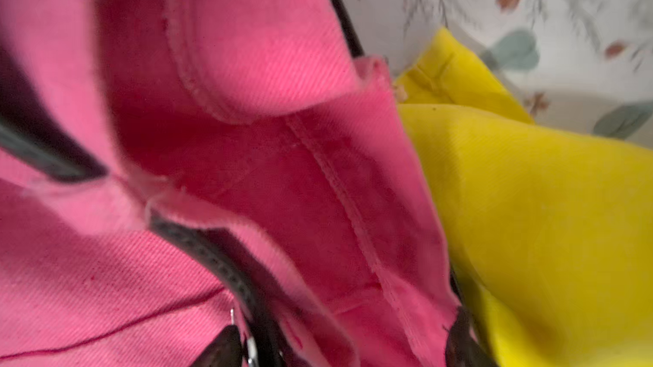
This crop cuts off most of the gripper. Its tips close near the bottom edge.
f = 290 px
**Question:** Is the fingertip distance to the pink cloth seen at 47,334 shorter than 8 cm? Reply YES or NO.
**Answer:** NO

